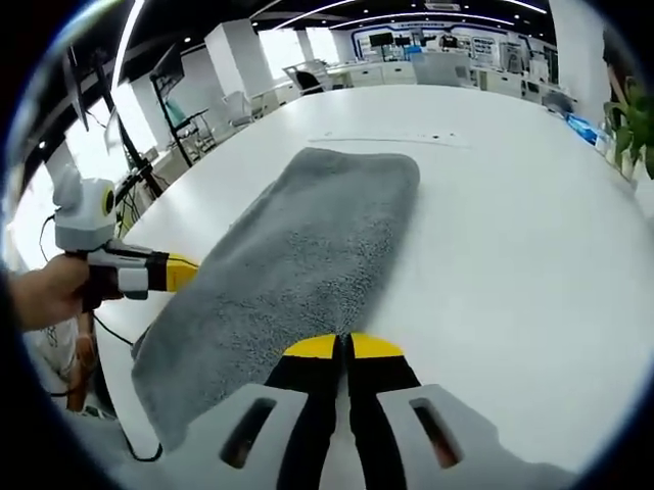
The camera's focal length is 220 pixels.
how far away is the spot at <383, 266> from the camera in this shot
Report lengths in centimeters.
15.6 cm
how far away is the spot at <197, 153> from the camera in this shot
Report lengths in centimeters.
181.7 cm
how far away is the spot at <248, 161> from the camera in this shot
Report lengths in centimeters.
40.6 cm
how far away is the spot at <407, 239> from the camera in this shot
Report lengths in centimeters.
17.7 cm
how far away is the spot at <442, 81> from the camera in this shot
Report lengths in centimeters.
153.3 cm
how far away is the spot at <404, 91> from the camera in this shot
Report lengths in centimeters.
58.3 cm
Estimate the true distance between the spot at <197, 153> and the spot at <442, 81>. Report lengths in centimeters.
262.9 cm
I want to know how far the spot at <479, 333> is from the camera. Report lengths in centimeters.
11.2 cm
